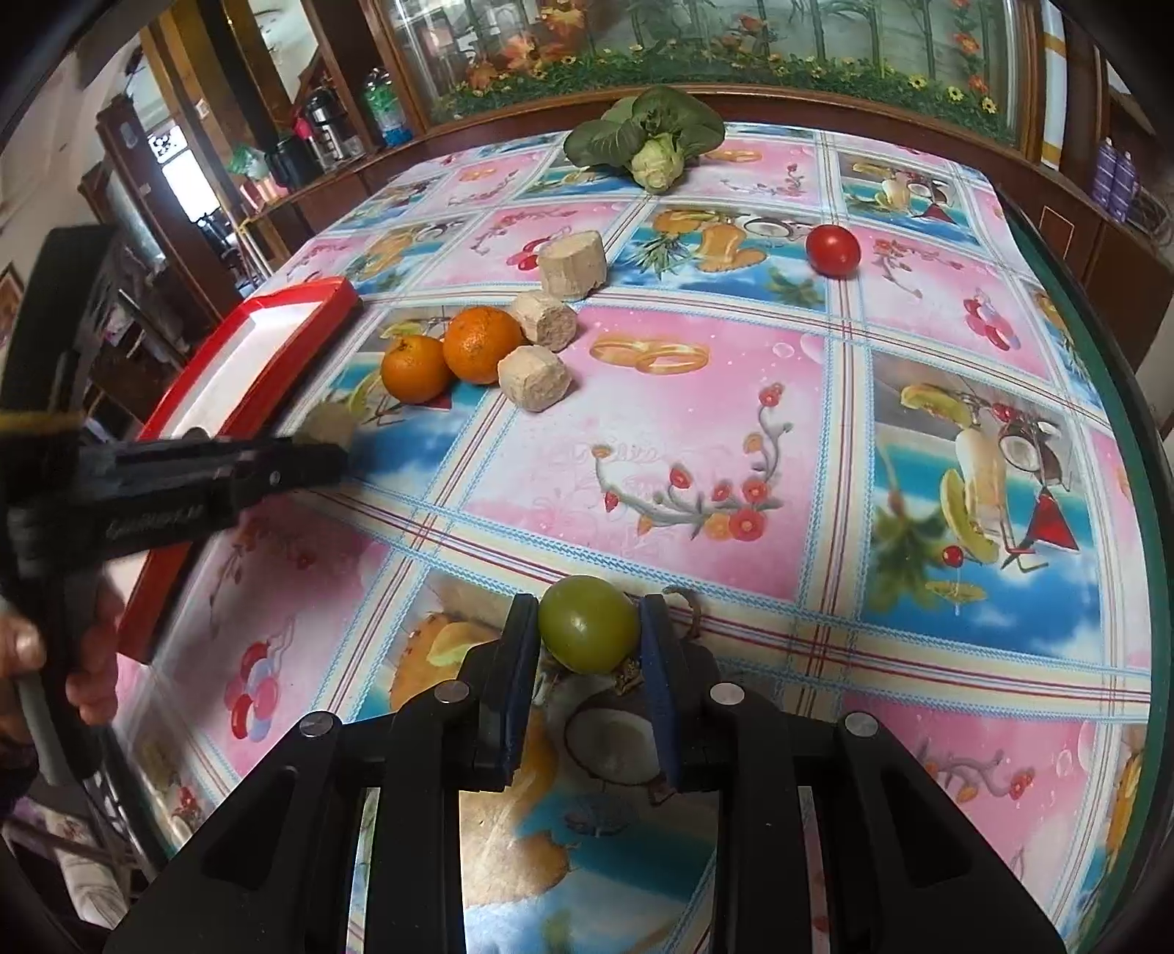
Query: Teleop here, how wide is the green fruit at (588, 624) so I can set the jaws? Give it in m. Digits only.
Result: 0.026
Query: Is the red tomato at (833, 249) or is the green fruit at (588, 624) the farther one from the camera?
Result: red tomato
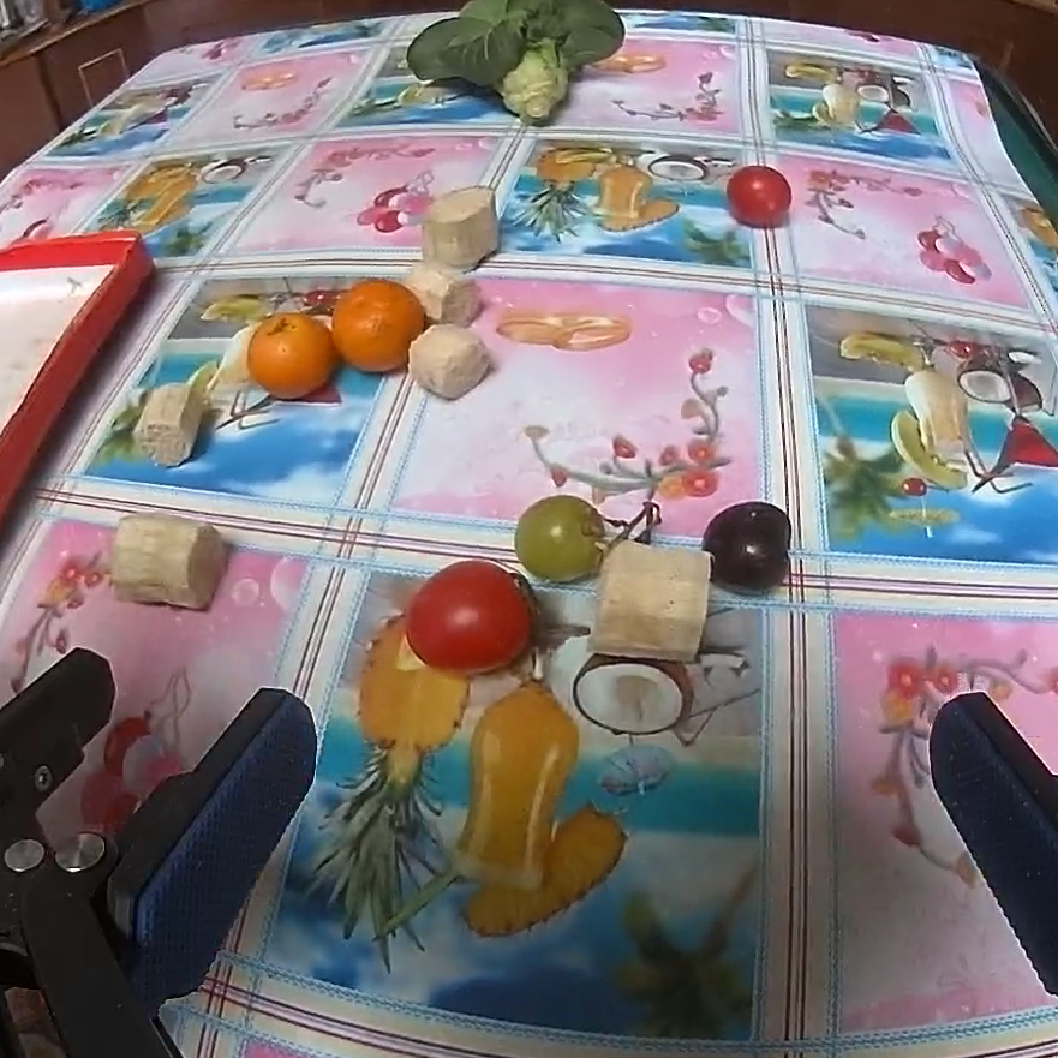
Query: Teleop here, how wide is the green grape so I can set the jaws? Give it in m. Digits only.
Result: 0.025
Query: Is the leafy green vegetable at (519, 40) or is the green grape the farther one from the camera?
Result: leafy green vegetable
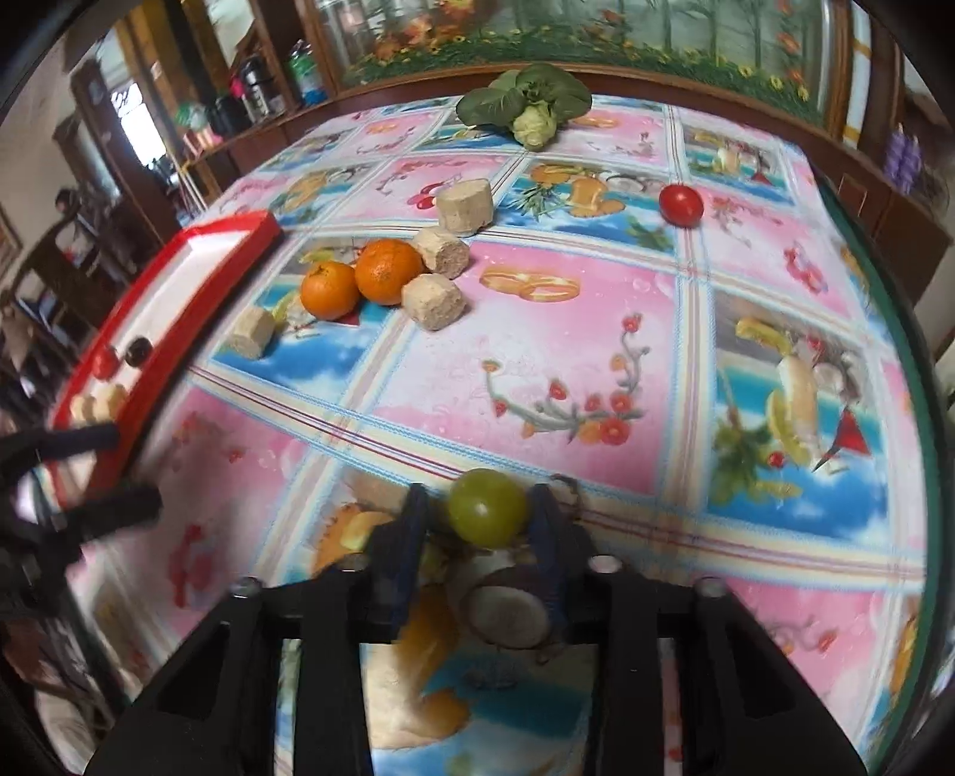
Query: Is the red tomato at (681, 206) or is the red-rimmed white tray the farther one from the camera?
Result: red-rimmed white tray
